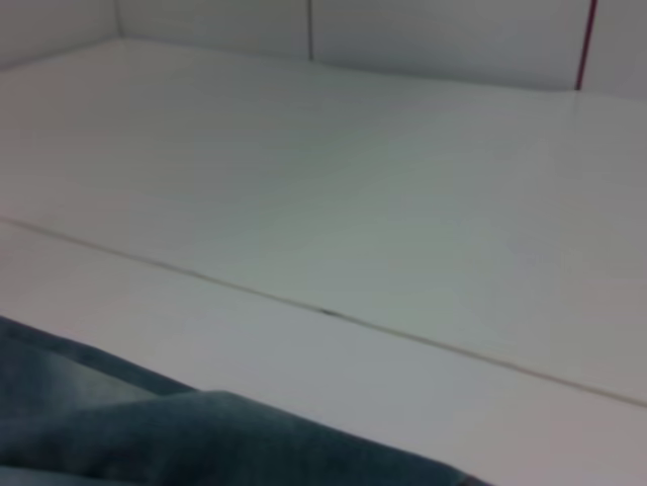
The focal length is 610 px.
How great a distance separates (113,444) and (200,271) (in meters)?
0.19

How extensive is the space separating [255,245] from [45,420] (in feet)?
0.74

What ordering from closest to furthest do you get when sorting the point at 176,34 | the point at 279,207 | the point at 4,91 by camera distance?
the point at 279,207, the point at 4,91, the point at 176,34

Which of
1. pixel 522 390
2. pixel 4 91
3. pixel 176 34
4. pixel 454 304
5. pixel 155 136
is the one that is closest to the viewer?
pixel 522 390

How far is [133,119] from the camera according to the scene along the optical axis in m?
0.74

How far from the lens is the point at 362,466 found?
0.860 ft

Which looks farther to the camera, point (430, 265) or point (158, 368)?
point (430, 265)

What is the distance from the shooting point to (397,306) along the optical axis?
0.40 metres

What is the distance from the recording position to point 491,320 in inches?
15.37

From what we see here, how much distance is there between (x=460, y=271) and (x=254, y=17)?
689mm

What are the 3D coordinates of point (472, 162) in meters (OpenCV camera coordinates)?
(0.145, -0.084, 0.625)

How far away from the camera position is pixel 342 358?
0.36 m

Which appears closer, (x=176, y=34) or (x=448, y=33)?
(x=448, y=33)

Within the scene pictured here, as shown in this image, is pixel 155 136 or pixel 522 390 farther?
pixel 155 136

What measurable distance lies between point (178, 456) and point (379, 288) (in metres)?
0.20

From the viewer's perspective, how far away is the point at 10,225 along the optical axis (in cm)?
50.8

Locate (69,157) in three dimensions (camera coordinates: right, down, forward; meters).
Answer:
(-0.270, -0.090, 0.639)

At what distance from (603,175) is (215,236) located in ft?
1.23

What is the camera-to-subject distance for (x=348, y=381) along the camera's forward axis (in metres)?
0.34

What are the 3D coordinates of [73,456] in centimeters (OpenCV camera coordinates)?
(-11.0, 9.0, 26.4)

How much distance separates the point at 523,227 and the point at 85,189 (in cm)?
39.0

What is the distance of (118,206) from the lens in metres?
0.54

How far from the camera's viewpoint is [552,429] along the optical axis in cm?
31.0
